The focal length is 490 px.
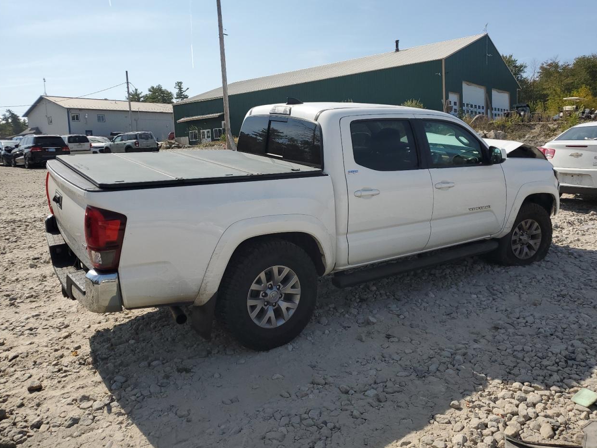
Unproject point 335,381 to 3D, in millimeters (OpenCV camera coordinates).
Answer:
(267, 1147, 3565)

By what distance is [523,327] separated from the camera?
4373 millimetres

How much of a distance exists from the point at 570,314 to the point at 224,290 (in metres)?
3.27

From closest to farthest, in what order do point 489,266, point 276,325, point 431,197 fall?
point 276,325 < point 431,197 < point 489,266

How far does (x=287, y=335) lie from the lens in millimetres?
4051

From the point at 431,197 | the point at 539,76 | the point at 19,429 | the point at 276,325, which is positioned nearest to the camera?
the point at 19,429

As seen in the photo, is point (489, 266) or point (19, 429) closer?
point (19, 429)

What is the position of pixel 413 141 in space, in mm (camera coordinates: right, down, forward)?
(1153, -825, 4888)

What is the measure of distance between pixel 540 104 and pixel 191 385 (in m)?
21.8

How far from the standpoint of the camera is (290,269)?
3978 mm

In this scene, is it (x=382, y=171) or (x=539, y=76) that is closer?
(x=382, y=171)

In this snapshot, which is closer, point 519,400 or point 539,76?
point 519,400

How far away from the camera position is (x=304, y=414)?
10.5ft

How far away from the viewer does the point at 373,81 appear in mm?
31165

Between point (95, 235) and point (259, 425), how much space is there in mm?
1607

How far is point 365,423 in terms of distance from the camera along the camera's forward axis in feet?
10.1

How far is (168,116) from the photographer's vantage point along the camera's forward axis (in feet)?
206

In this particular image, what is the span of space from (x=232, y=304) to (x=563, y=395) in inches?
94.6

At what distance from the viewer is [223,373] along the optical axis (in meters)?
3.72

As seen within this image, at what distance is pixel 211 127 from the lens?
43610 mm

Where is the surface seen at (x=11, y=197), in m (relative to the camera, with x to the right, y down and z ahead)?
(-7.89, -0.72, 13.47)

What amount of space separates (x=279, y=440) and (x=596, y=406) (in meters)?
2.07

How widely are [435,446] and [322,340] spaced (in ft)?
4.96
